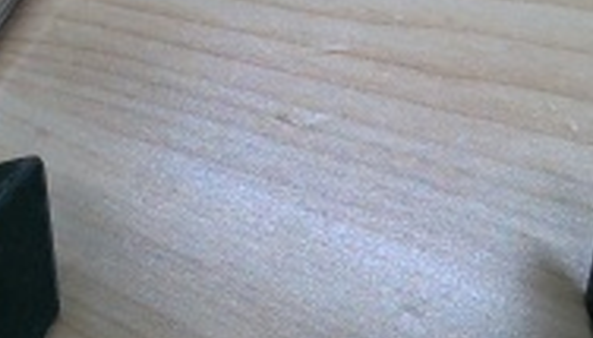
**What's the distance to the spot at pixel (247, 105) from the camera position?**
~11.5 centimeters

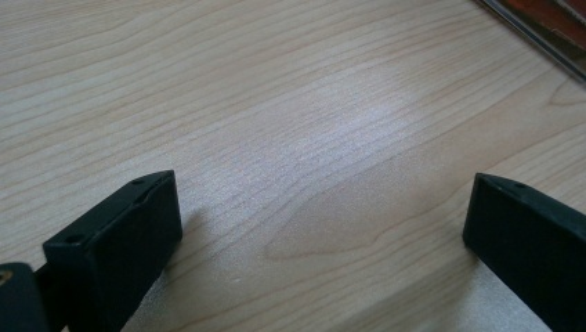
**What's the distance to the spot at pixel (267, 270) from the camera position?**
~9.7 centimeters

